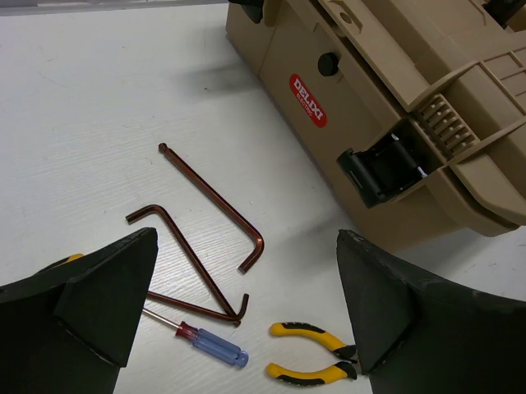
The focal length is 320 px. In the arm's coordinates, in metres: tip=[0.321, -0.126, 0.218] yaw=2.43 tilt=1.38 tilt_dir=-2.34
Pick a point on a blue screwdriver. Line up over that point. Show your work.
Blue screwdriver: at (203, 340)
Spot straight below the gripper: (195, 308)
Gap right in the picture: about 0.010 m
Gap up in the picture: about -0.030 m
Picture right, in the arm's axes = (cos(yaw), sin(yaw)) = (cos(2.43), sin(2.43)) = (-0.757, 0.653)
Picture up, in the arm's axes = (-sin(yaw), cos(yaw)) = (-0.653, -0.757)
Move = gap right * picture right + gap up * picture up = 0.010 * (-0.757, 0.653) + (-0.030) * (-0.653, -0.757) = (0.012, 0.029) m
Target = tip + move = (0.321, -0.126) + (0.012, 0.029) = (0.333, -0.097) m
Length of the move = sqrt(0.012^2 + 0.029^2) = 0.031 m
Lined up before the move (within 0.02 m)? 0.031 >= 0.02, so no
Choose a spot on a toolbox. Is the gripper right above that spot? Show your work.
Toolbox: at (400, 93)
Spot straight below the gripper: (195, 308)
Gap right in the picture: about 0.131 m
Gap up in the picture: about 0.143 m
Picture right, in the arm's axes = (cos(yaw), sin(yaw)) = (cos(2.43), sin(2.43)) = (-0.757, 0.653)
Picture up, in the arm's axes = (-sin(yaw), cos(yaw)) = (-0.653, -0.757)
Move = gap right * picture right + gap up * picture up = 0.131 * (-0.757, 0.653) + 0.143 * (-0.653, -0.757) = (-0.193, -0.023) m
Target = tip + move = (0.321, -0.126) + (-0.193, -0.023) = (0.128, -0.149) m
Length of the move = sqrt((-0.193)^2 + (-0.023)^2) = 0.194 m
Lined up (within 0.02 m)? 0.194 >= 0.02, so no
